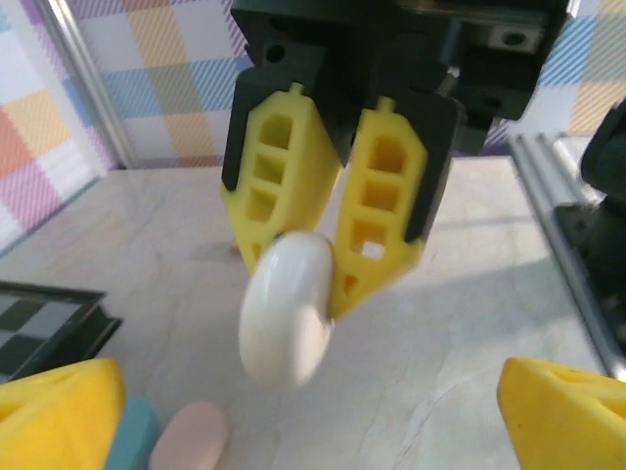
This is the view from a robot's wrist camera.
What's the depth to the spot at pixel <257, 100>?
4.5 inches.
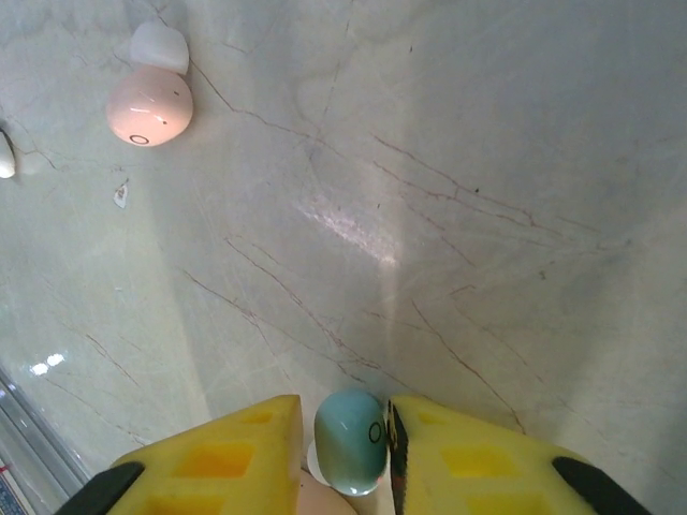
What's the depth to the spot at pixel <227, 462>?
2.8 inches.
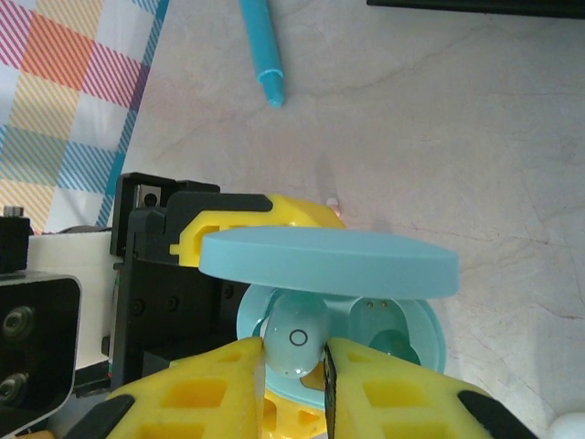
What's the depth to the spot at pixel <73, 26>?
22.6 inches.
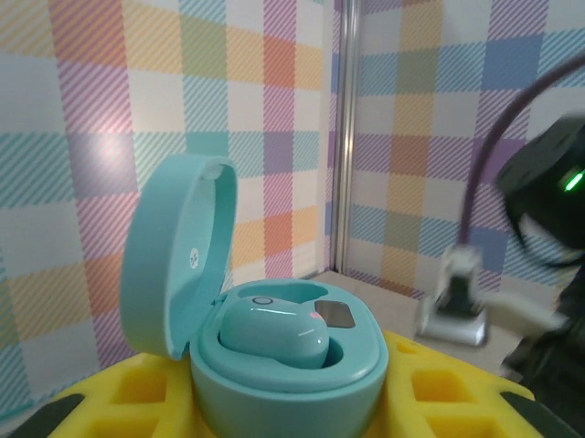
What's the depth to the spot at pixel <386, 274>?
35.1 inches.
